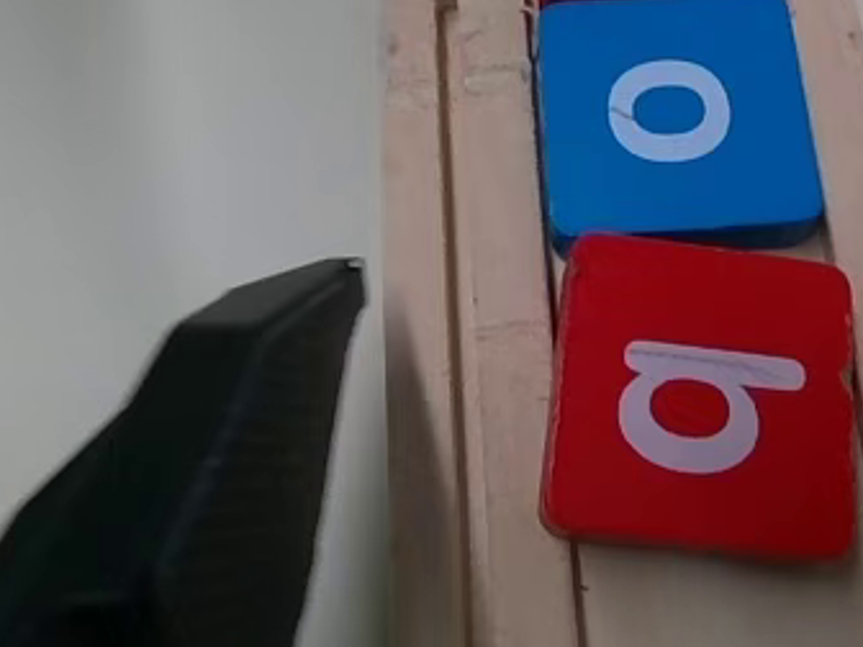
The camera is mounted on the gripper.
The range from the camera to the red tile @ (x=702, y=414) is 10.0 cm.
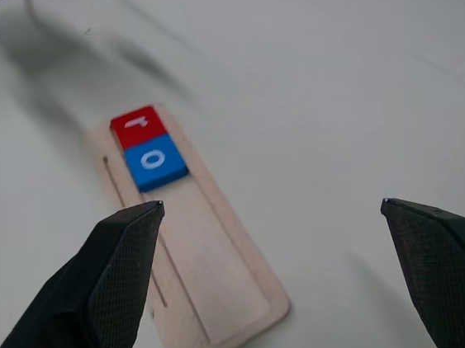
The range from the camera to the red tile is 21.7 cm.
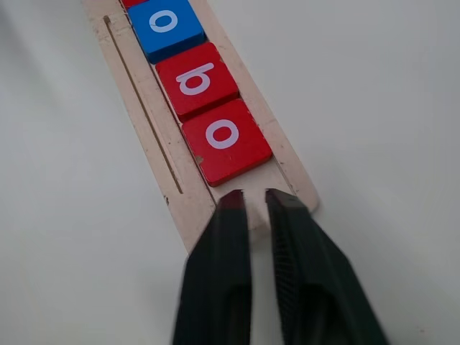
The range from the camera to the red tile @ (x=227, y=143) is 12.3 cm.
